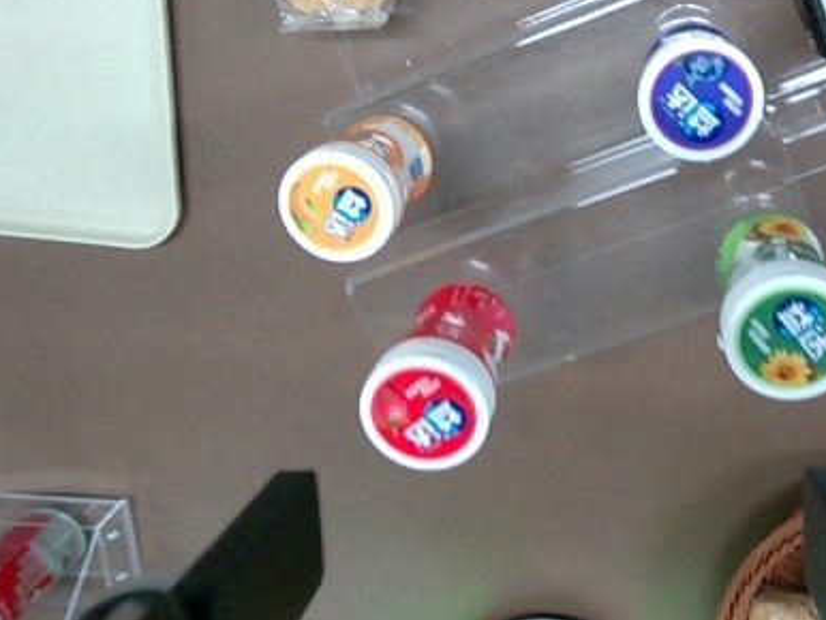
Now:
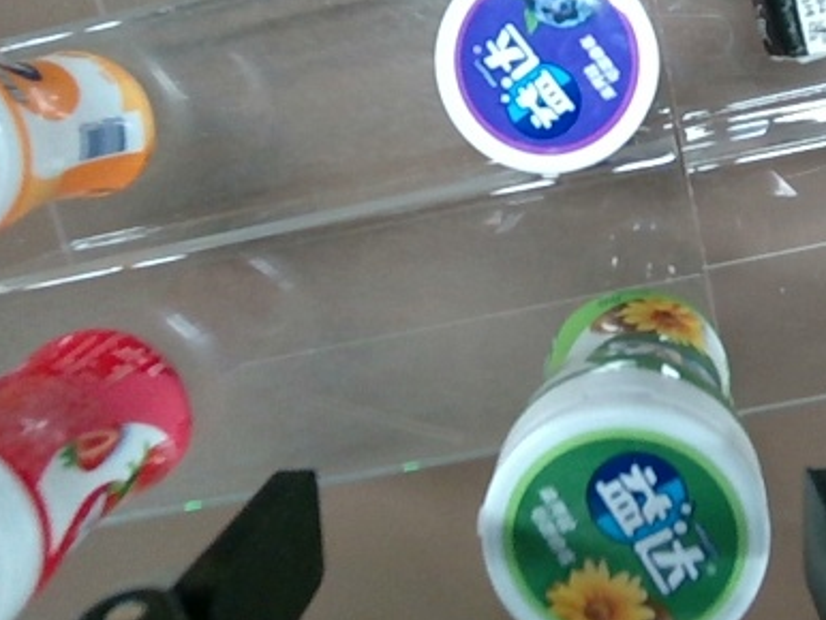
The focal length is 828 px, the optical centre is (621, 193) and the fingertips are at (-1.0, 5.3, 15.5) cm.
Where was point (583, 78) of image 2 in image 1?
[723, 106]
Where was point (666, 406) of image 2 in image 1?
[802, 274]
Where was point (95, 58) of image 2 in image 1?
[392, 119]
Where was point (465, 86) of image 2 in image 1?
[657, 120]
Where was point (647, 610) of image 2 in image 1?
[807, 369]
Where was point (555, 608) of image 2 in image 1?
[764, 375]
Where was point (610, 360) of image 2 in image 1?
[766, 256]
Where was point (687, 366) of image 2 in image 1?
[803, 252]
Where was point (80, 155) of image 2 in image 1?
[411, 182]
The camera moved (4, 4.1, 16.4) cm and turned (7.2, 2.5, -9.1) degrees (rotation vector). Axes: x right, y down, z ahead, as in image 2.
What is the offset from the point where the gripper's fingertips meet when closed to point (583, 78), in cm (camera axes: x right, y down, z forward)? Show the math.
Same point in image 1: (723, 106)
Lens distortion: small
Corrected for the turn = (723, 106) rotated by (-7.2, -2.5, 9.1) degrees = (690, 224)
Parallax in y = 224 − 78 = 146 px
Pixels from centre = 224 − 193 = 31 px
Depth = (focal length × move down − pixels from centre × move ahead) ÷ parallax = (828 × 4.1 − 31 × 16.4) ÷ 146 = (3394.8 − 508.4) ÷ 146 = 2886.4 ÷ 146 = 19.8 cm
Right of the camera = (x − centre x) × depth ÷ focal length = (583 − 621) × 19.8 ÷ 828 = -0.9 cm
Down from the camera = (y − centre y) × depth ÷ focal length = (78 − 193) × 19.8 ÷ 828 = -2.8 cm
Offset = (right, down, depth) − fingertips = (-0.9, -2.8, 19.8) − (-1.0, 5.3, 15.5) = (0.1, -8.1, 4.3) cm
Would closing now pinch that exact spot? no
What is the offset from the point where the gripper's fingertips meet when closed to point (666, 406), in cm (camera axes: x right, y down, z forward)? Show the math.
Same point in image 1: (802, 274)
Lens distortion: small
Corrected for the turn = (802, 274) rotated by (-7.2, -2.5, 9.1) degrees = (745, 405)
Parallax in x = 745 − 666 = 79 px
Pixels from centre = 745 − 621 = 124 px
Depth = (focal length × move right − pixels from centre × move ahead) ÷ parallax = (828 × 4 − 124 × 16.4) ÷ 79 = (3312 − 2033.6) ÷ 79 = 1278.4 ÷ 79 = 16.2 cm
Right of the camera = (x − centre x) × depth ÷ focal length = (666 − 621) × 16.2 ÷ 828 = 0.9 cm
Down from the camera = (y − centre y) × depth ÷ focal length = (406 − 193) × 16.2 ÷ 828 = 4.2 cm
Offset = (right, down, depth) − fingertips = (0.9, 4.2, 16.2) − (-1.0, 5.3, 15.5) = (1.9, -1.1, 0.7) cm
Would closing now pinch that exact spot? maybe
